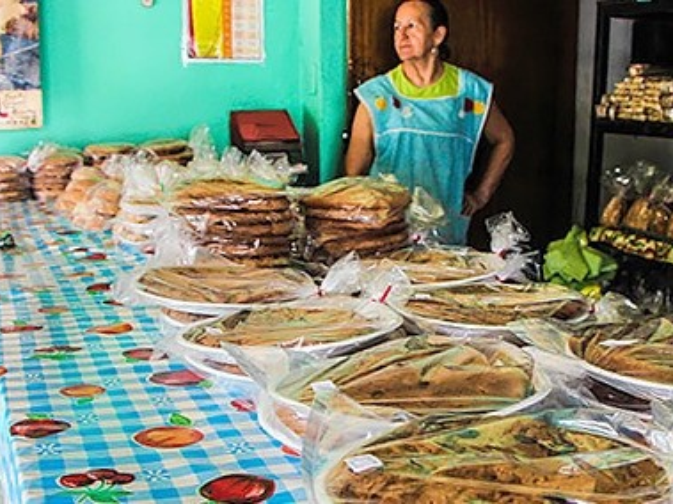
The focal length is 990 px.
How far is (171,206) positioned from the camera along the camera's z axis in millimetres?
2055

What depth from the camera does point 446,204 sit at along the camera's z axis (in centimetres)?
339

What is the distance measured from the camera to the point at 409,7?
3.21m

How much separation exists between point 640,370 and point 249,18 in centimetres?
276

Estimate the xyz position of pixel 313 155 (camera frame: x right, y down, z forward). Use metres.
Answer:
(-0.08, -0.36, 3.66)

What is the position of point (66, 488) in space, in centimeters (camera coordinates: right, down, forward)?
(-27, 24, 101)

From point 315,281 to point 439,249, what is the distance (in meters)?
0.34

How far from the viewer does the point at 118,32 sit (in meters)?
3.52

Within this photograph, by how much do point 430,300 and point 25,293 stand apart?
0.85 meters

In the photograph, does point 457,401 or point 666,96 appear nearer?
point 457,401

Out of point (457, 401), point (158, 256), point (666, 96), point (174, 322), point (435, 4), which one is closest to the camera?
point (457, 401)

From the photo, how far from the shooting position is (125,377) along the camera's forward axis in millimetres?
1402

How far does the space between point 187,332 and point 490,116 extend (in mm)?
2213

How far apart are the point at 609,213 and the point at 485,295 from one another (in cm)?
144

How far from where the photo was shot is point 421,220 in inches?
88.1

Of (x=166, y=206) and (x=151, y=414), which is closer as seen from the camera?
(x=151, y=414)

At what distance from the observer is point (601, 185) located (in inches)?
121

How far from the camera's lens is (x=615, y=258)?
3053 mm

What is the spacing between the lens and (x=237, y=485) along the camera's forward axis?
1023mm

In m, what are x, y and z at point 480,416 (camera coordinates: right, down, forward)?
(0.15, 0.17, 1.01)

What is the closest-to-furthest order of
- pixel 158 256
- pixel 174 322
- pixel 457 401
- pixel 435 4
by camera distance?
pixel 457 401 → pixel 174 322 → pixel 158 256 → pixel 435 4

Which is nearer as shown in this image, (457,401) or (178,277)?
(457,401)

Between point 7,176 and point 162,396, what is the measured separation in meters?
2.15
